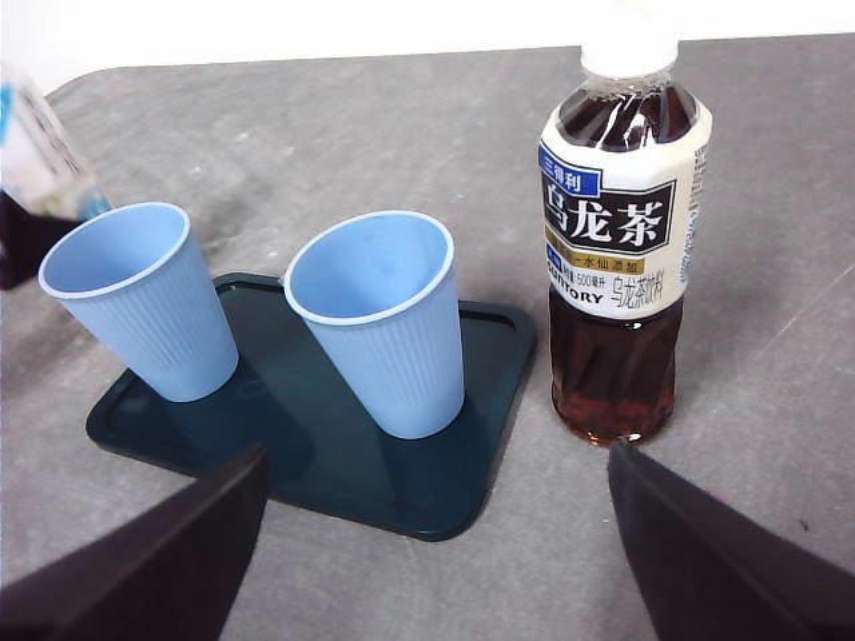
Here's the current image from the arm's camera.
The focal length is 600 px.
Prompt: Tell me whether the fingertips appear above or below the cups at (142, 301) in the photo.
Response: Below.

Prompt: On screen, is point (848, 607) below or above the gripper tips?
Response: Below.

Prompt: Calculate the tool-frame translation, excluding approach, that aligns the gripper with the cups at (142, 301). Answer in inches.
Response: 6.2 in to the left; 1.4 in down.

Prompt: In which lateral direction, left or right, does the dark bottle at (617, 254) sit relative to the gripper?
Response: Right.

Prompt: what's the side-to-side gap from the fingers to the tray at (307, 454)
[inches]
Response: 2.9 in to the left.

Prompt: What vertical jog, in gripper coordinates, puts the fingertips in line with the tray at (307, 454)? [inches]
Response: 4.8 in down.

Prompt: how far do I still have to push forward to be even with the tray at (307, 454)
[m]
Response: ~0.184 m.

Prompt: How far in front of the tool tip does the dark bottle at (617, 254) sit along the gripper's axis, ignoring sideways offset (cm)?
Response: ~10.9 cm.

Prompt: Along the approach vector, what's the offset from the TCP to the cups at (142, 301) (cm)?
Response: ~19.7 cm.

